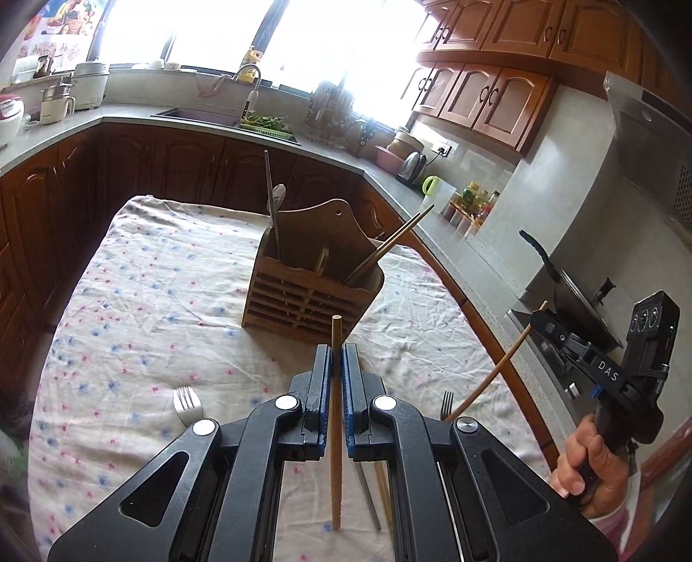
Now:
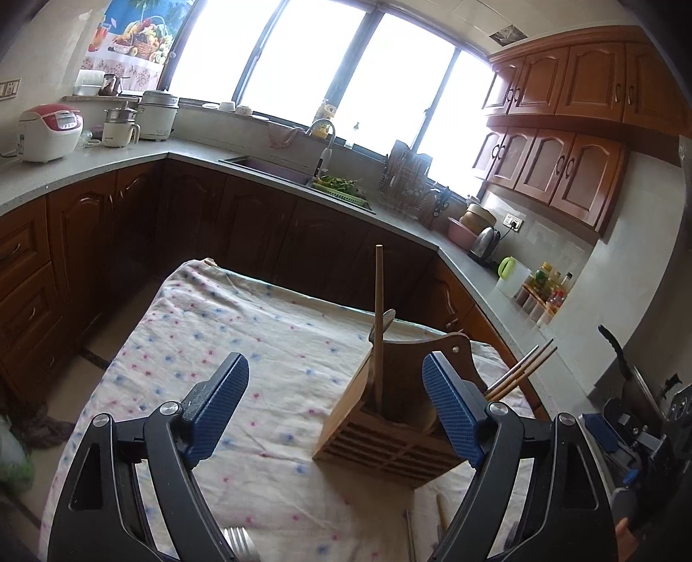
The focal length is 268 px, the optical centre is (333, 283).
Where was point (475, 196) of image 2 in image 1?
[403, 126]
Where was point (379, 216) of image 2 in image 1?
[304, 147]
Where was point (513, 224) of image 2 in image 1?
[441, 149]
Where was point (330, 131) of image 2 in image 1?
[256, 75]
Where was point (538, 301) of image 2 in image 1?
[464, 215]
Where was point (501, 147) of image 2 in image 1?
[427, 80]
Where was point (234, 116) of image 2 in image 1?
[163, 73]
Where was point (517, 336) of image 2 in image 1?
[442, 244]
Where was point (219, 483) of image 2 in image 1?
[167, 350]
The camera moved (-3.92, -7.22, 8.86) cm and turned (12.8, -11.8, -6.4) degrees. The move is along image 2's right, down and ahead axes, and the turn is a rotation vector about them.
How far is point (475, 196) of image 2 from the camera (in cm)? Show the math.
Match in image 1: (403, 126)
Lens distortion: too large to triangulate
Depth by eye: about 177.1 cm
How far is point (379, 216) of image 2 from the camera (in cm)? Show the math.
Match in image 1: (304, 147)
Lens distortion: too large to triangulate
Depth by eye: about 125.1 cm
